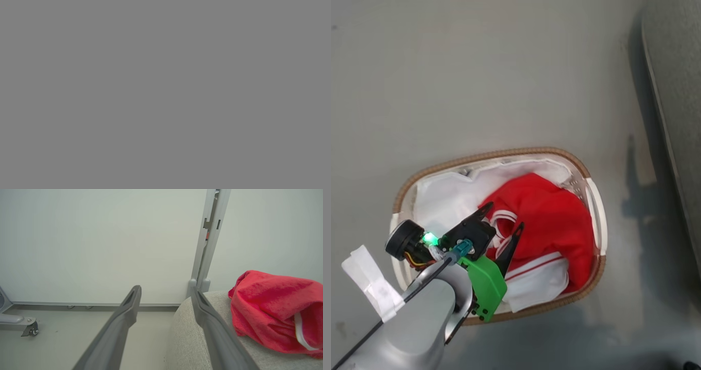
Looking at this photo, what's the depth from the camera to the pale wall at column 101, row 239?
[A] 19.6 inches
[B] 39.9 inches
A
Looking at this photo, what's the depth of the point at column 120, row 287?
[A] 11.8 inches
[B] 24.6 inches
B
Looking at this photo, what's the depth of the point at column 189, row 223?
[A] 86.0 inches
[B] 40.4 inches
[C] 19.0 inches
C
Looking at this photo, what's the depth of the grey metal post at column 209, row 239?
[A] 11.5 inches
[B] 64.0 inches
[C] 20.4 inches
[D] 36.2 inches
C
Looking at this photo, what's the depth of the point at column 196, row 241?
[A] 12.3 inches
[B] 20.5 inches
B
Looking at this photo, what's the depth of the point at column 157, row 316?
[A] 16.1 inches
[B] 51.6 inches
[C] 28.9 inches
C
